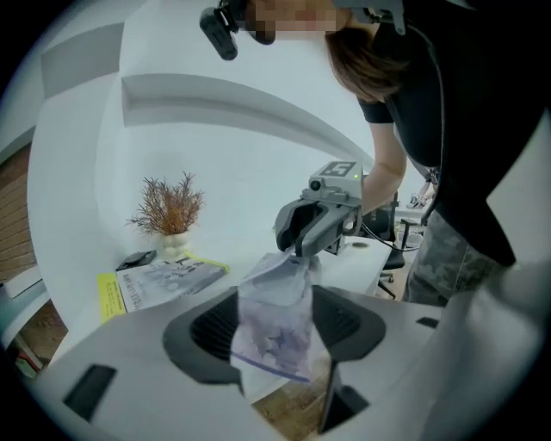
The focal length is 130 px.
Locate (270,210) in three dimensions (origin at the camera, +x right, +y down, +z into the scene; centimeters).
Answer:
(-2.4, -6.7, 77.1)

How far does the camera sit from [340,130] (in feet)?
2.956

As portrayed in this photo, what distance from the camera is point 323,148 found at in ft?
3.391

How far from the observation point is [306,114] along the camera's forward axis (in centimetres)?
69.2

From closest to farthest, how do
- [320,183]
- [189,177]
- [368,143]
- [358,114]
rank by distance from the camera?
[320,183] → [189,177] → [358,114] → [368,143]

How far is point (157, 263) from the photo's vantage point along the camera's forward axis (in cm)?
27.5

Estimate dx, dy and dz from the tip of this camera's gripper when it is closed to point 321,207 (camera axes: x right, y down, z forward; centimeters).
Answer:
(5.9, -7.4, 7.0)

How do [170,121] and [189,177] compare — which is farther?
[170,121]

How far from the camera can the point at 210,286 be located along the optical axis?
0.225 meters

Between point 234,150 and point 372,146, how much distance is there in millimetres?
1906

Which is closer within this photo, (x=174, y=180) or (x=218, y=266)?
(x=218, y=266)

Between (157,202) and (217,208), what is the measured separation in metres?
0.301

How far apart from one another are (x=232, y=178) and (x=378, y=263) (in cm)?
66.2

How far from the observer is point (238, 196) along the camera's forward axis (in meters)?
0.646

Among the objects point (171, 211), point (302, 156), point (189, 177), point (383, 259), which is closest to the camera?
point (383, 259)

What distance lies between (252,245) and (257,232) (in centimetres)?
19.7

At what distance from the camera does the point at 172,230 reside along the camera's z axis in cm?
34.5

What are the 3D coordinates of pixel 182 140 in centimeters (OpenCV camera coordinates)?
(-41.2, -36.4, 45.5)

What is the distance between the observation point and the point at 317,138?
3.198 feet

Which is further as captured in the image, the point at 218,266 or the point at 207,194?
the point at 207,194

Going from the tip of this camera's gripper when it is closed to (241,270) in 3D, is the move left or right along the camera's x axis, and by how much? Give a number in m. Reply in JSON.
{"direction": "left", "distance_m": 0.085}

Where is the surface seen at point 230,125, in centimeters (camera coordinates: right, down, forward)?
(-23.2, -50.5, 56.7)

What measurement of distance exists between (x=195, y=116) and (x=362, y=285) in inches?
33.64

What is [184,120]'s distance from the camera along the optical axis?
0.437m

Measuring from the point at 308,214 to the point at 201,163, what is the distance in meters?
0.569

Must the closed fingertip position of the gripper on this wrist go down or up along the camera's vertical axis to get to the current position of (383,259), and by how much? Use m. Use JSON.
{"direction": "down", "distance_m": 0.036}

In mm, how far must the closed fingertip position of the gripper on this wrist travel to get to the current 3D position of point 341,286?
146
